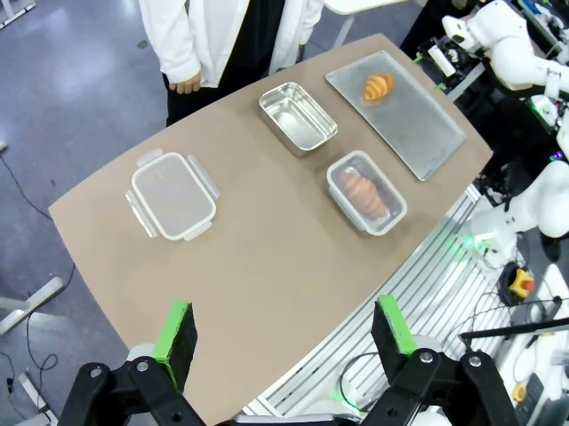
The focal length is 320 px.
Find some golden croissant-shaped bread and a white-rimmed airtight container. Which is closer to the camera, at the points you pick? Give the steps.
Golden croissant-shaped bread: at (378, 86), depth ~ 85.6 cm
White-rimmed airtight container: at (391, 216), depth ~ 74.3 cm
Depths: 74.3 < 85.6
Closer: white-rimmed airtight container
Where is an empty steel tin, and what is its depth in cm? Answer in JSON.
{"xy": [298, 118], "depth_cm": 80.2}
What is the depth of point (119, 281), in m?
0.59
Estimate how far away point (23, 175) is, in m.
1.41
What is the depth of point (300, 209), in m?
0.72
